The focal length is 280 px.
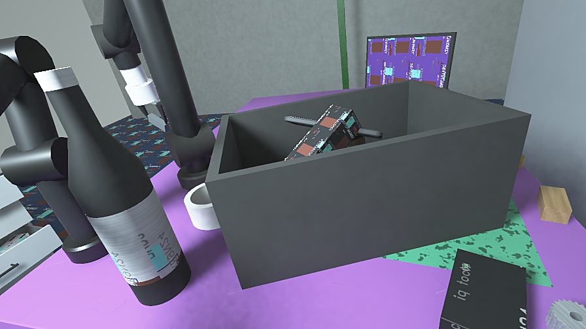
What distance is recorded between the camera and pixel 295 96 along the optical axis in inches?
50.02

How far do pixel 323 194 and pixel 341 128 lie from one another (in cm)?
11.0

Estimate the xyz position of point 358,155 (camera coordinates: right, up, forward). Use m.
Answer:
(0.073, 0.010, 0.311)

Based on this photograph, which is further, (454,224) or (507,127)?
(454,224)

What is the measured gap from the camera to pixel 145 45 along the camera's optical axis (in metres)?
0.506

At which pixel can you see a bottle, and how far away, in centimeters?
[117, 196], 30.1 centimeters

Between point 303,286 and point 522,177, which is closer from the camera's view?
point 303,286

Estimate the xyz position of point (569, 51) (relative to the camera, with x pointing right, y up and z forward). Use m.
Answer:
(0.756, 0.310, 0.758)

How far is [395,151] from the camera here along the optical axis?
316 mm

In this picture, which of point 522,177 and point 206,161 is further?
point 206,161

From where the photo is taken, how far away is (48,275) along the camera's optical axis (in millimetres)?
458

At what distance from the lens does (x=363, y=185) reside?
32.9cm

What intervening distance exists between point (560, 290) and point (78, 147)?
540 mm

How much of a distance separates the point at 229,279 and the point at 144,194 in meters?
0.166

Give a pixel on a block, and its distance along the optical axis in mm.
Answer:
[553, 204], 391 mm

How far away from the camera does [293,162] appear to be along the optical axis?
1.002 ft

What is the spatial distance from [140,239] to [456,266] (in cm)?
37.7

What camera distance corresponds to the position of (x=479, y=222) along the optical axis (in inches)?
15.26

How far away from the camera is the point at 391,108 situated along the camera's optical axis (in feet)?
1.835
